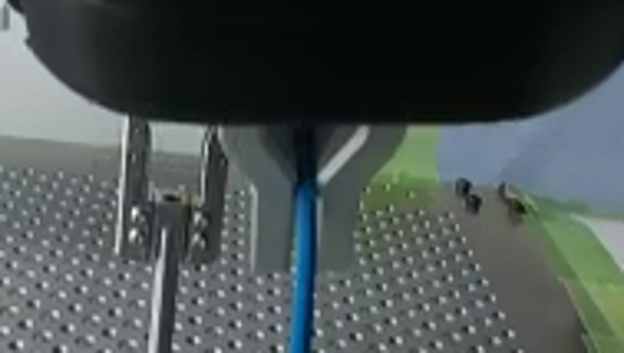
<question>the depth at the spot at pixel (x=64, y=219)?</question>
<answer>22.9 in.</answer>
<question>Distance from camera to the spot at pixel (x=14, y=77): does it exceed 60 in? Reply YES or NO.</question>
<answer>NO.</answer>
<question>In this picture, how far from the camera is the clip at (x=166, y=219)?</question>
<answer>11.9 in.</answer>
